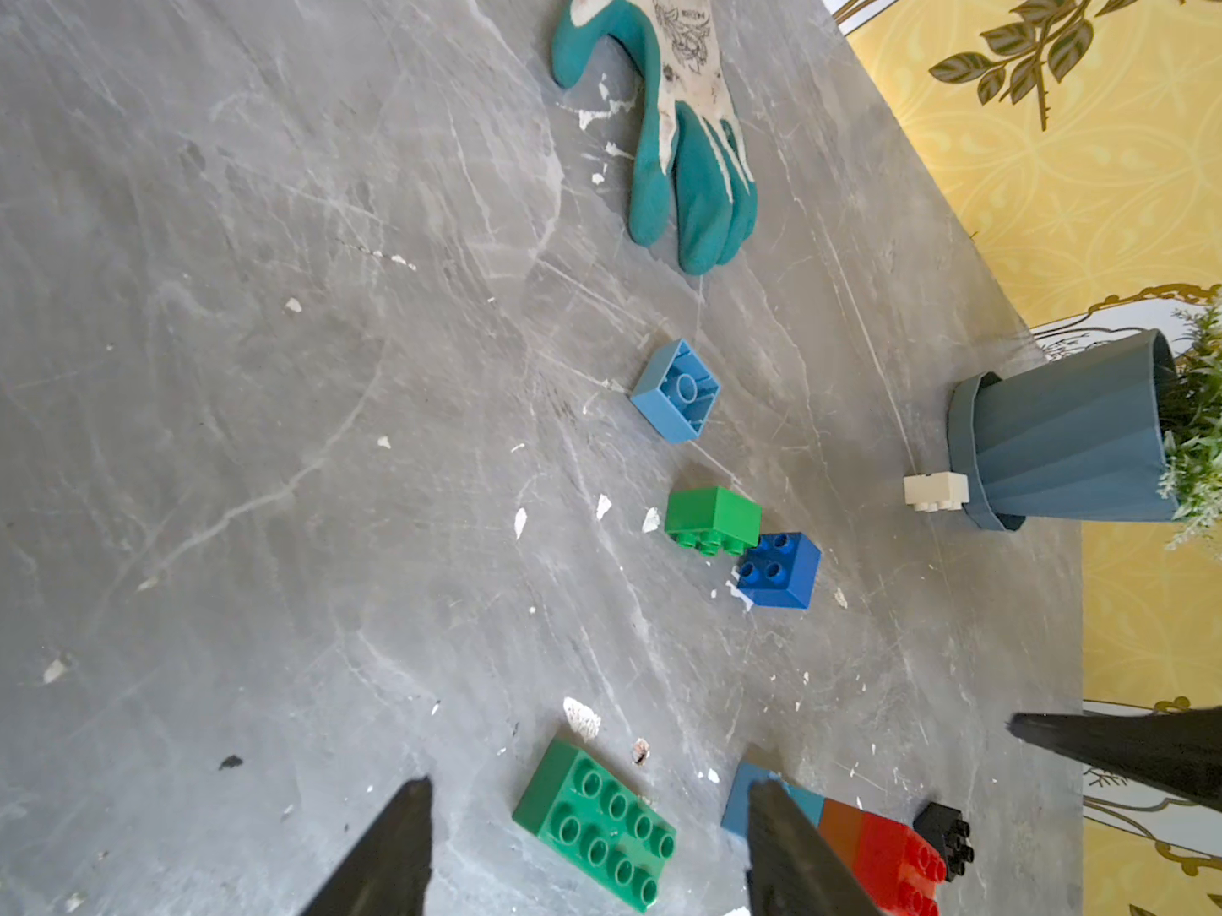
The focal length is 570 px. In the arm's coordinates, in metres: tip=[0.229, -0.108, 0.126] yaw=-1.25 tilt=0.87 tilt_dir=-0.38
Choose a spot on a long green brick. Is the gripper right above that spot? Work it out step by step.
Long green brick: at (595, 824)
Going straight down, the gripper lands at: (367, 701)
Gap right in the picture ≈ 0.081 m
Gap up in the picture ≈ -0.048 m
Picture right, in the arm's axes = (cos(yaw), sin(yaw)) = (cos(-1.25), sin(-1.25)) = (0.315, -0.949)
Picture up, in the arm's axes = (-sin(yaw), cos(yaw)) = (0.949, 0.315)
Move = gap right × picture right + gap up × picture up = 0.081 × (0.315, -0.949) + (-0.048) × (0.949, 0.315) = (-0.020, -0.092) m
New position = tip + move = (0.229, -0.108) + (-0.020, -0.092) = (0.209, -0.200) m
Length of the move = √((-0.020)² + (-0.092)²) = 0.094 m
Lined up (within 0.02 m)? 0.094 ≥ 0.02, so no
